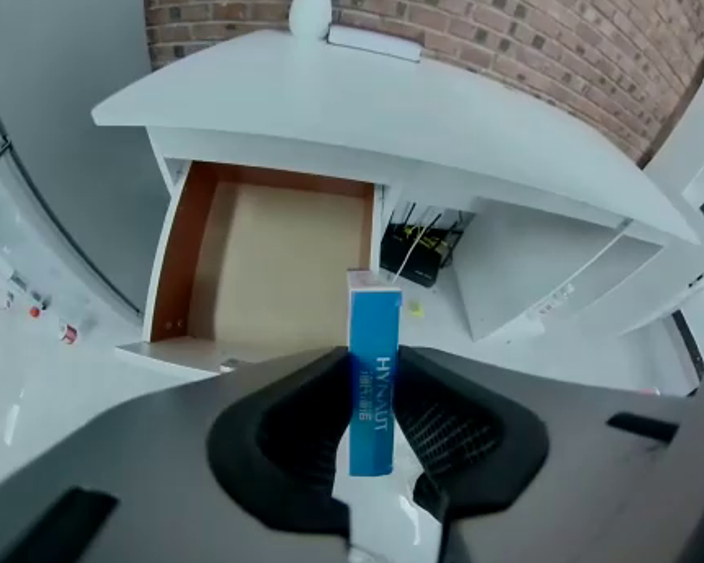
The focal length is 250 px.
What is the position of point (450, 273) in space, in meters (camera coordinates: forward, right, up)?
(1.167, 0.481, 0.030)

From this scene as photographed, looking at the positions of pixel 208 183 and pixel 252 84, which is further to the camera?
pixel 208 183

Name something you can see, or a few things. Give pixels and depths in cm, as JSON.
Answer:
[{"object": "black router", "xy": [420, 247], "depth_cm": 114.9}, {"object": "drawer", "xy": [267, 258], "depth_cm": 43.2}, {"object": "book", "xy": [374, 44], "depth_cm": 41.6}, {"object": "white desk", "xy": [391, 124], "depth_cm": 21.8}]

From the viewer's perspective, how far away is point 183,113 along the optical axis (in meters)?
0.177

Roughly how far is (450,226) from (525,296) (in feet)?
1.679

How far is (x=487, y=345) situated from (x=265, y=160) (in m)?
1.093

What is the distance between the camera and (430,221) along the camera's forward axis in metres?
1.080

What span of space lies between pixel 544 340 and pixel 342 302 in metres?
1.167

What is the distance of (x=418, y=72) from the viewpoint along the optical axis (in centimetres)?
39.1

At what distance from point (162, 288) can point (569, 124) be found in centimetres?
109.7

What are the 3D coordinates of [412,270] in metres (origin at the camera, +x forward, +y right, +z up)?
(1.084, 0.269, 0.047)

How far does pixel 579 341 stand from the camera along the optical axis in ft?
3.435

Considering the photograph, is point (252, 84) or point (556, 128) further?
point (556, 128)

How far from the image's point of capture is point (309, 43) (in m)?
0.405

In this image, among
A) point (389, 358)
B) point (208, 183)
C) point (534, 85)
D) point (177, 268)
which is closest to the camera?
point (389, 358)

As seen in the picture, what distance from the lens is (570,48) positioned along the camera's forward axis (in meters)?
0.423

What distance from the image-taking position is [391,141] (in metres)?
0.199

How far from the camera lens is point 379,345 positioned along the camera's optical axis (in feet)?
0.347
